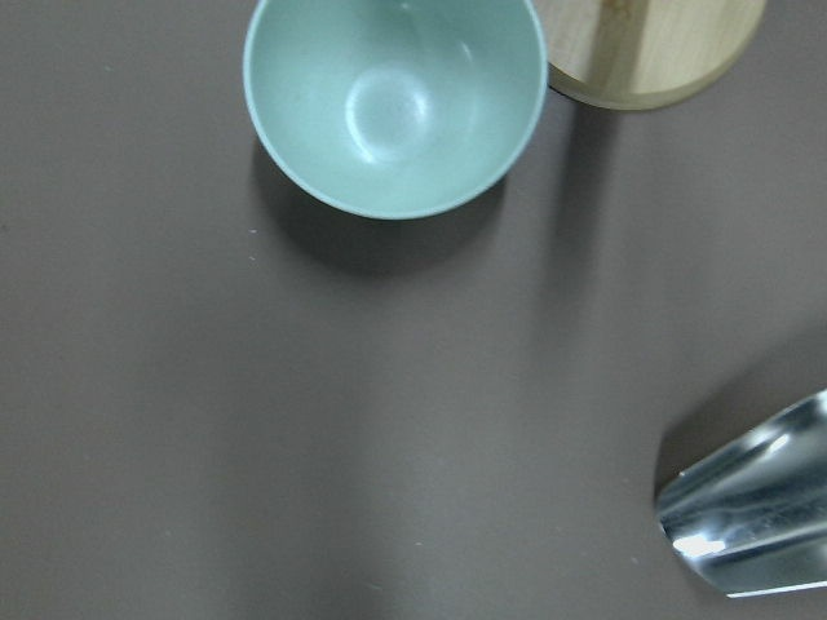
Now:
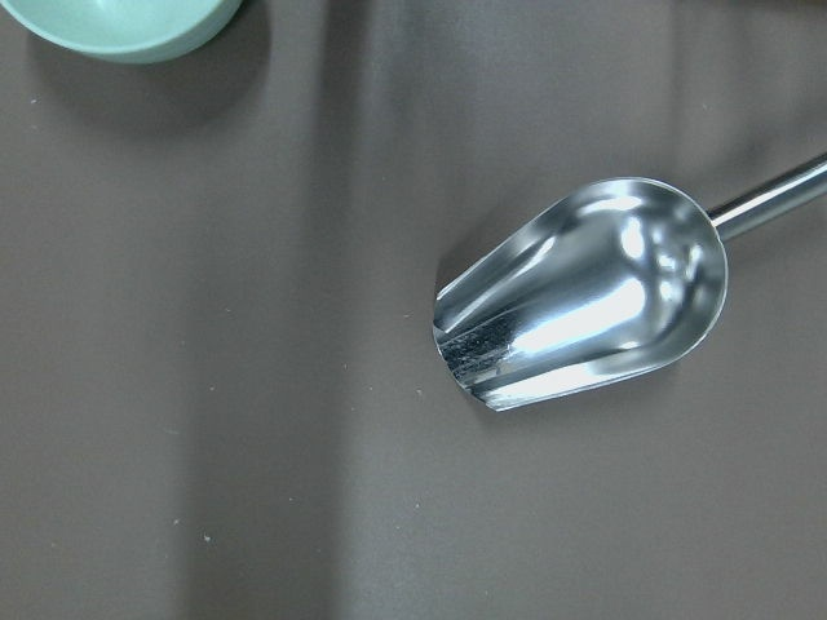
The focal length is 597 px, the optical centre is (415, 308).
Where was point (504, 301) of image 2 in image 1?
[740, 487]
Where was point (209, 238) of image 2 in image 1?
[426, 387]
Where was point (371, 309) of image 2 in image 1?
[587, 473]
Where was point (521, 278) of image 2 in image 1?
[762, 466]
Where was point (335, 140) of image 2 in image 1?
[563, 296]
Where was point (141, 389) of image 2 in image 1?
[342, 539]
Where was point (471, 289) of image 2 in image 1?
[706, 472]
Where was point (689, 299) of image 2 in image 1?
out of view
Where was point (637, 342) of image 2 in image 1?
out of view
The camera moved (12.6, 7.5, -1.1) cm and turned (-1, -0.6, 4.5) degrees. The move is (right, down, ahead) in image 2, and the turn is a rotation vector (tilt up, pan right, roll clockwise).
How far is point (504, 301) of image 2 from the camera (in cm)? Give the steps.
In image 1: (740, 487)
Lens distortion: small
With the camera's turn undone = (740, 487) rotated by (1, 0.6, -4.5) degrees = (759, 450)
Parallax in x = 759 - 504 = 255 px
Pixels from centre = 759 - 415 = 344 px
Depth = (focal length × move right - pixels from centre × move ahead) / parallax = (597 × 12.6 - 344 × (-1.1)) / 255 = (7522.2 - (-378.4)) / 255 = 7900.6 / 255 = 31.0 cm
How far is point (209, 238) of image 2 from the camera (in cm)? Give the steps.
In image 1: (426, 387)
Lens distortion: small
With the camera's turn undone = (426, 387) rotated by (1, 0.6, -4.5) degrees = (438, 375)
Parallax in x = 438 - 209 = 229 px
Pixels from centre = 438 - 415 = 23 px
Depth = (focal length × move right - pixels from centre × move ahead) / parallax = (597 × 12.6 - 23 × (-1.1)) / 229 = (7522.2 - (-25.3)) / 229 = 7547.5 / 229 = 33.0 cm
